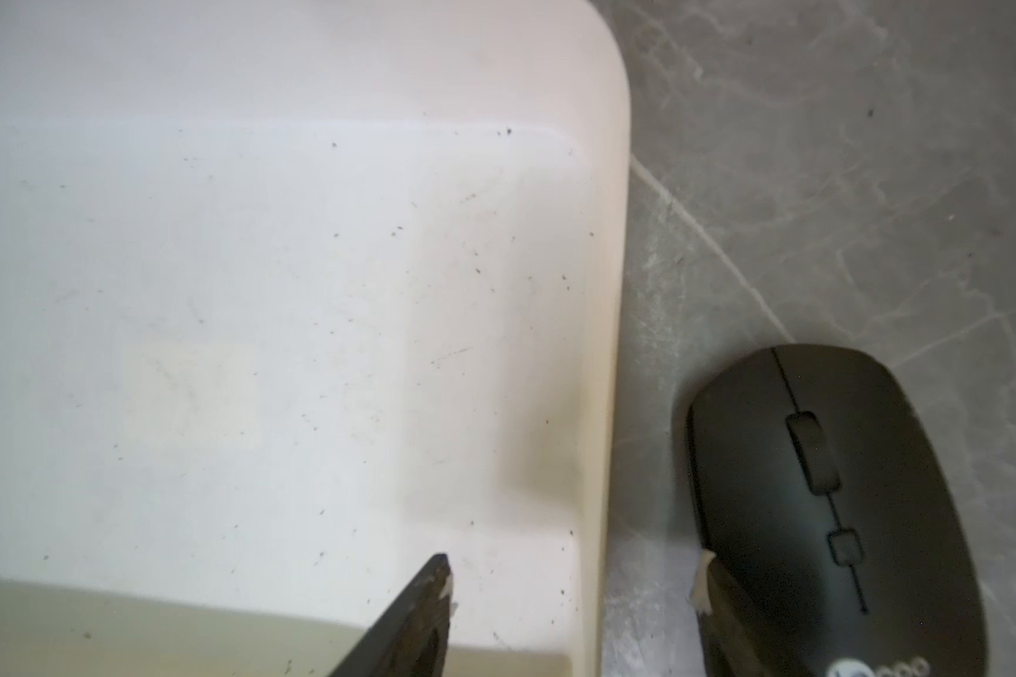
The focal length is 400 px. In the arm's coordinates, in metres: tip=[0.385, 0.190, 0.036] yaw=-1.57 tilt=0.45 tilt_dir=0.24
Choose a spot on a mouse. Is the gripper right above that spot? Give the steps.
Mouse: pixel (829, 523)
Where the gripper would land: (571, 526)
Error right in the image ≈ 0.061 m
Error up in the image ≈ 0.015 m
Image right, in the arm's axes = (cos(yaw), sin(yaw)) = (cos(-1.57), sin(-1.57)) = (0.001, -1.000)
Image up, in the arm's axes = (-sin(yaw), cos(yaw)) = (1.000, 0.001)
Move = error right × image right + error up × image up = 0.061 × (0.001, -1.000) + 0.015 × (1.000, 0.001) = (0.015, -0.061) m
Goal = tip + move = (0.385, 0.190) + (0.015, -0.061) = (0.400, 0.129) m
Distance to move = √(0.015² + (-0.061)²) = 0.063 m
Lined up (within 0.02 m)? 0.063 ≥ 0.02, so no
